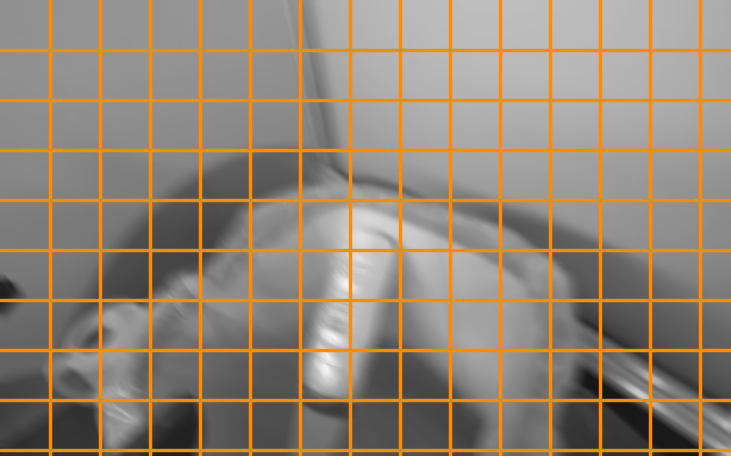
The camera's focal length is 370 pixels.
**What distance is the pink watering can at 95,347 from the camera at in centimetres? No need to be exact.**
50 cm, roughly.

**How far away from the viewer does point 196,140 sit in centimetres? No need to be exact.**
The depth is 58 cm.

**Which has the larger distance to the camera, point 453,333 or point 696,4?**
Point 453,333 is more distant.

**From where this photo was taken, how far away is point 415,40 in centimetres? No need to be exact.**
It's about 47 cm away.

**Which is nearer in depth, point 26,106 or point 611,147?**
Pretty sure it's point 611,147.

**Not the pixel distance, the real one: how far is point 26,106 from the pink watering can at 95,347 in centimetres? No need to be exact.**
Best guess: 29 cm.

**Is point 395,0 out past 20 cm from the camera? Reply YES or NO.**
YES

